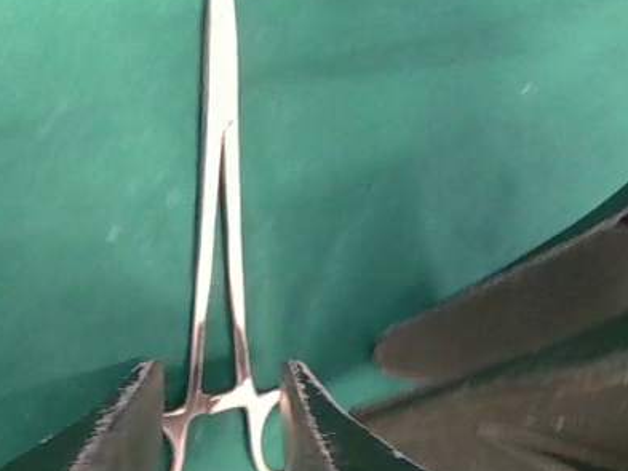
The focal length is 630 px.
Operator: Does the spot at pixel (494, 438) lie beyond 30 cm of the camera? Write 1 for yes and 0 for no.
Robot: 0
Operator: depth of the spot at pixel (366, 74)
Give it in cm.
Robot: Approximately 16.9 cm
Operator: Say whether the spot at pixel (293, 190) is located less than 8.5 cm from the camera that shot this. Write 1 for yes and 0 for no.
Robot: 0
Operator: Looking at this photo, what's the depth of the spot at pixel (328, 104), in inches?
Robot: Approximately 6.4 in
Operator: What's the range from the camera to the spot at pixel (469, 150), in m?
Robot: Approximately 0.194 m
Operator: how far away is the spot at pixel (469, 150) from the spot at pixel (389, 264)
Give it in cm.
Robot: Approximately 4.3 cm
